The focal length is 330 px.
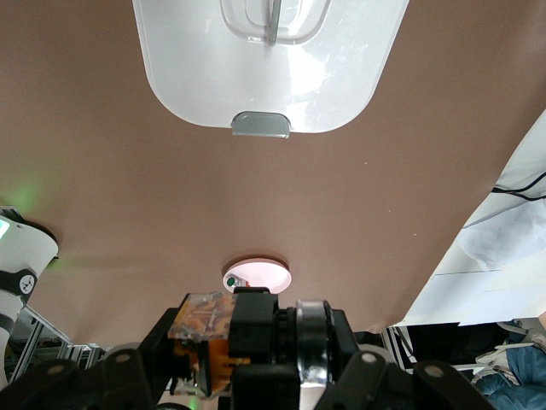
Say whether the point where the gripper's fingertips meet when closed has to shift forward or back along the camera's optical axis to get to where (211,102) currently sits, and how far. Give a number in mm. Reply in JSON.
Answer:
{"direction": "forward", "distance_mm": 182}

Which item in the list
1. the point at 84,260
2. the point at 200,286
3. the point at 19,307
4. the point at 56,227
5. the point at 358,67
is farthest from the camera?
the point at 200,286

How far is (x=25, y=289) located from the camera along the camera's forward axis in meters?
0.661

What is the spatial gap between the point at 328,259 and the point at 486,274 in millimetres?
538

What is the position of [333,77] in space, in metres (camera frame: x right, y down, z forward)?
(0.059, -0.133, 0.334)

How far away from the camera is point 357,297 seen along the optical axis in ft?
3.443

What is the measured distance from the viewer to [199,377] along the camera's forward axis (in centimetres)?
12.6

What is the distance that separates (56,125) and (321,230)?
552mm

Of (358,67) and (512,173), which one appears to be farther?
(512,173)

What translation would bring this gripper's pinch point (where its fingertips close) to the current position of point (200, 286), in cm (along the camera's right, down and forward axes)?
(-20.1, 15.7, 76.8)

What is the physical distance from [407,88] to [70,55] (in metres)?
0.491

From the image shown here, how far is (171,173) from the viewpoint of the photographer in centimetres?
61.4

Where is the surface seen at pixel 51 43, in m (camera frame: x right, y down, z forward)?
(-0.295, -0.217, 0.431)

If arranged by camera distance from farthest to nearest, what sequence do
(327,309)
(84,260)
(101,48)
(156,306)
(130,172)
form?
(156,306) → (84,260) → (130,172) → (101,48) → (327,309)

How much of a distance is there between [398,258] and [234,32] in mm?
761

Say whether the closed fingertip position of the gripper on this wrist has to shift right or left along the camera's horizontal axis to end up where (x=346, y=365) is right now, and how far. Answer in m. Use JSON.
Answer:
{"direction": "right", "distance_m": 0.034}

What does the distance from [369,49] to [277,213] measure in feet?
1.464

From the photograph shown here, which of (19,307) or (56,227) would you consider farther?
(56,227)

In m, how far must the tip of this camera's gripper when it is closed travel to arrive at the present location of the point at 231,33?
0.258

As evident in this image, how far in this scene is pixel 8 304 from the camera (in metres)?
0.620

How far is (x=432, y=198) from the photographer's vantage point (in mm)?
716

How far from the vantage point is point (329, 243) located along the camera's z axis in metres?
0.819

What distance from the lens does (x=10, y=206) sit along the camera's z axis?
648 mm

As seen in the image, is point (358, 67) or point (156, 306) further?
point (156, 306)

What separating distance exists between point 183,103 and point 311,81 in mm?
135

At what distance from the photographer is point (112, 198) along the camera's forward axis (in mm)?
651

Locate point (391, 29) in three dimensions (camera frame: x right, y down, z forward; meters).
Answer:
(0.107, -0.166, 0.305)
